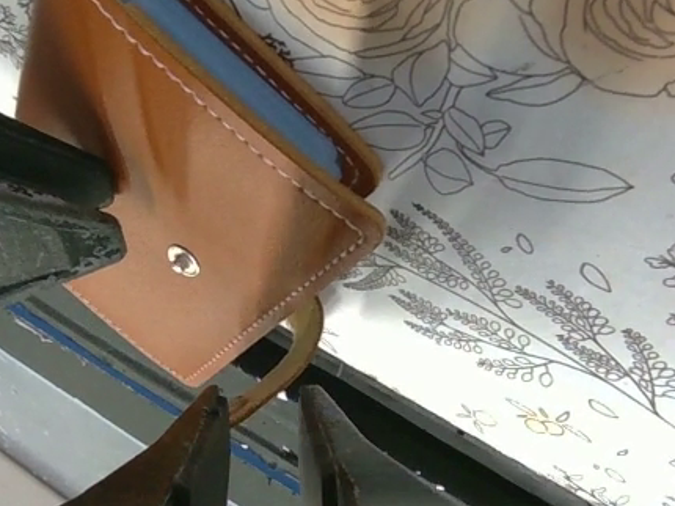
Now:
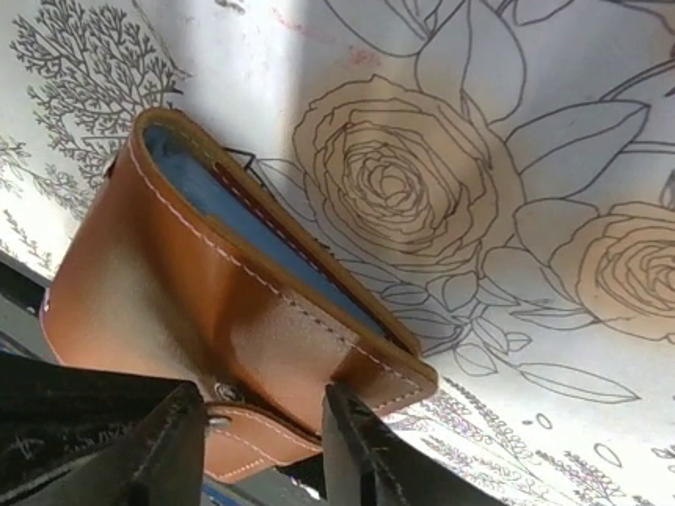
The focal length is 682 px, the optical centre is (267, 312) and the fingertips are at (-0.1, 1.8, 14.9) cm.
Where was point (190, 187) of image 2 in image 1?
out of view
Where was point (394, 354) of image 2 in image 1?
[339, 192]
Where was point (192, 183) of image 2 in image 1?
out of view
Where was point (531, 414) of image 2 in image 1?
[510, 236]
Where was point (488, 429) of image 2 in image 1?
[464, 268]
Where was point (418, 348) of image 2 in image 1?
[382, 169]
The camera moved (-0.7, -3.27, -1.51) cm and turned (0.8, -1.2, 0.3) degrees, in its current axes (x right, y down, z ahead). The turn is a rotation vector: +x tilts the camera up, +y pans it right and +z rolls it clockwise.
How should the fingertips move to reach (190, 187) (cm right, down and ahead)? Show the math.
Match in image 1: out of view, so can't triangulate
Depth: about 13.0 cm
Right of the camera = (x - centre x) * depth / focal length = (190 - 267) * 13.0 / 682 = -1.5 cm
Down from the camera = (y - centre y) * depth / focal length = (187 - 312) * 13.0 / 682 = -2.4 cm
From the fingertips = (right, down, depth) - fingertips = (-1.5, -2.4, 13.0) - (-0.1, 1.8, 14.9) = (-1.4, -4.2, -1.9) cm
Between the fingers? no
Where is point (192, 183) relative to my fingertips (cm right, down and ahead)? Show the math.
Match in image 1: out of view, so can't triangulate
Depth: about 13.1 cm
Right of the camera = (x - centre x) * depth / focal length = (192 - 267) * 13.1 / 682 = -1.4 cm
Down from the camera = (y - centre y) * depth / focal length = (183 - 312) * 13.1 / 682 = -2.5 cm
From the fingertips = (right, down, depth) - fingertips = (-1.4, -2.5, 13.1) - (-0.1, 1.8, 14.9) = (-1.3, -4.3, -1.8) cm
Between the fingers? no
